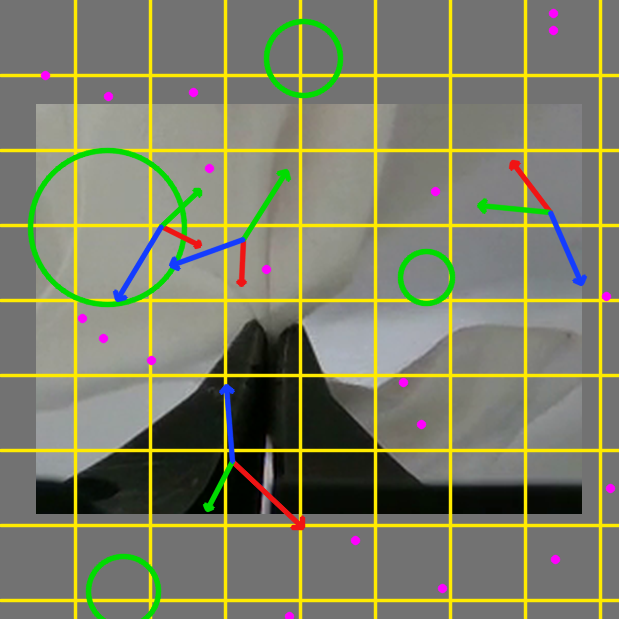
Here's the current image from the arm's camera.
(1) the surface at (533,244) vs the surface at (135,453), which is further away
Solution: The surface at (533,244)
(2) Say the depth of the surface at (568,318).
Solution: Approx. 31.0 centimeters
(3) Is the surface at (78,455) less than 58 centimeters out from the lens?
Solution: Yes
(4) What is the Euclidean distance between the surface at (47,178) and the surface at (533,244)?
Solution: Approx. 18.4 centimeters
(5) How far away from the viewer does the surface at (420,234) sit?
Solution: Approx. 30.5 centimeters
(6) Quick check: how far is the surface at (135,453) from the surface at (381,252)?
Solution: Approx. 22.8 centimeters
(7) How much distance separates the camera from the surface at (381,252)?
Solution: Approx. 31.0 centimeters
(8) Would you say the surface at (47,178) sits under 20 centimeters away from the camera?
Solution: No
